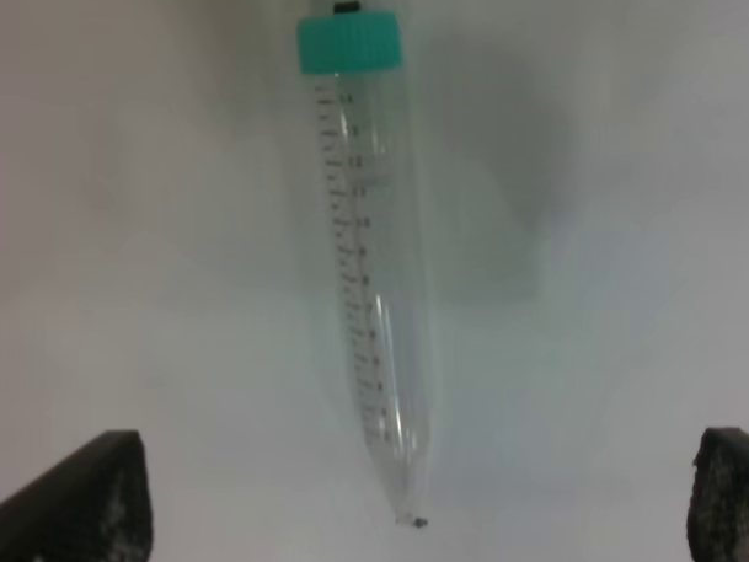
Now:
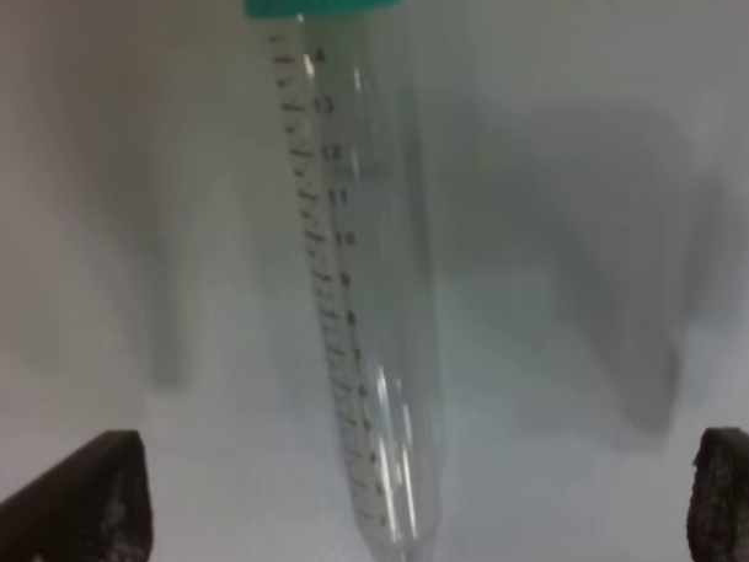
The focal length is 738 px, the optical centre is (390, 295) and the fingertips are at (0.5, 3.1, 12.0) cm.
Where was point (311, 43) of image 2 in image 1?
[344, 92]
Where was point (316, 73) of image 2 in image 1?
[346, 110]
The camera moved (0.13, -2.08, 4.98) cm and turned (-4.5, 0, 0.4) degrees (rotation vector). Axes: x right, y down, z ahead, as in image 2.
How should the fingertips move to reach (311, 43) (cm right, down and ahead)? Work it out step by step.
In image 1: (344, 92)
Lens distortion: small
With the camera's turn undone = (344, 92) rotated by (4.5, 0, -0.4) degrees = (341, 28)
Disparity in x = 341 - 311 = 30 px
Pixels from centre = 341 - 390 = -49 px
Depth = (focal length × move right - pixels from centre × move ahead) / disparity = (738 × 0.13 - (-49) × 4.98) / 30 = (95.94 - (-244.02)) / 30 = 339.96 / 30 = 11.3 cm
Right of the camera = (x - centre x) × depth / focal length = (311 - 390) × 11.3 / 738 = -1.2 cm
Down from the camera = (y - centre y) × depth / focal length = (43 - 295) × 11.3 / 738 = -3.9 cm
Offset = (right, down, depth) - fingertips = (-1.2, -3.9, 11.3) - (0.5, 3.1, 12.0) = (-1.7, -7.0, -0.7) cm
If I closed now, would that point be between the fingertips? no
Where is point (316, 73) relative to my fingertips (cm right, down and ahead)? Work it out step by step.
In image 1: (346, 110)
Lens distortion: small
With the camera's turn undone = (346, 110) rotated by (4.5, 0, -0.4) degrees = (343, 47)
Disparity in x = 343 - 316 = 27 px
Pixels from centre = 343 - 390 = -47 px
Depth = (focal length × move right - pixels from centre × move ahead) / disparity = (738 × 0.13 - (-47) × 4.98) / 27 = (95.94 - (-234.06)) / 27 = 330 / 27 = 12.2 cm
Right of the camera = (x - centre x) × depth / focal length = (316 - 390) × 12.2 / 738 = -1.2 cm
Down from the camera = (y - centre y) × depth / focal length = (73 - 295) × 12.2 / 738 = -3.7 cm
Offset = (right, down, depth) - fingertips = (-1.2, -3.7, 12.2) - (0.5, 3.1, 12.0) = (-1.7, -6.8, 0.2) cm
If I closed now, would that point be between the fingertips? no
